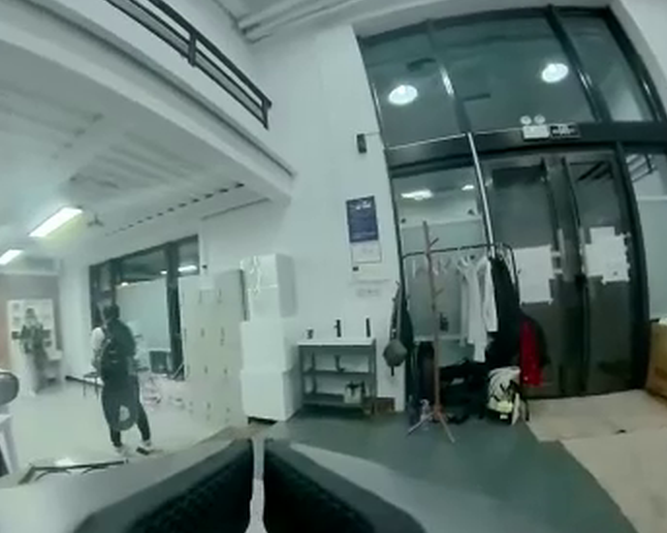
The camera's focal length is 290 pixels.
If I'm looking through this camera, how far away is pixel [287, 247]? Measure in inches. The camera is 132.2 inches from pixel [287, 247].
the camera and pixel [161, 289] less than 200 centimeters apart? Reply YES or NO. NO
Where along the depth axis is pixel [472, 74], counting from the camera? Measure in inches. It's roughly 132.5 inches from the lens.
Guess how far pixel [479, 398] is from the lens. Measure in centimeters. Its depth is about 256.0 centimeters.
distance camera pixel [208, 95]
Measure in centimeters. I'd say 194.2 centimeters.
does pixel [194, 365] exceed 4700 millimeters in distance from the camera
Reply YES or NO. NO
